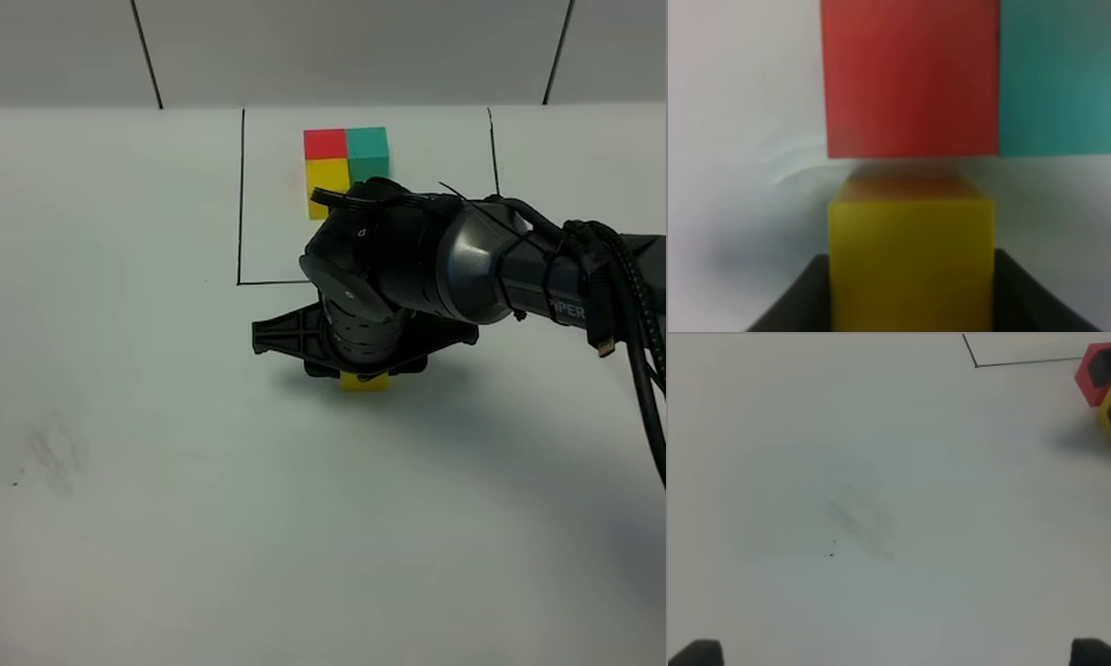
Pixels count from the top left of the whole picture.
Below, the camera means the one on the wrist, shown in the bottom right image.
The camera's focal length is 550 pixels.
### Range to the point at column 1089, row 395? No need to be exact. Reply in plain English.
From the lens, the point at column 1089, row 395 is about 508 mm away.

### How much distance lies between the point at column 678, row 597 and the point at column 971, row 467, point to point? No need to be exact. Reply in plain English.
The straight-line distance between the point at column 678, row 597 and the point at column 971, row 467 is 241 mm.

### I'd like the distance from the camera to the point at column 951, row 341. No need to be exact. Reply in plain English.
The point at column 951, row 341 has a depth from the camera of 547 mm.

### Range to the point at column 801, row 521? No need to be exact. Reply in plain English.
The point at column 801, row 521 lies at roughly 409 mm from the camera.

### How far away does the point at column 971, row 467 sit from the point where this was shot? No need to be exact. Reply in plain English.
From where the picture was taken, the point at column 971, row 467 is about 454 mm away.

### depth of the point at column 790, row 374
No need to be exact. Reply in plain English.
The point at column 790, row 374 sits 501 mm from the camera.

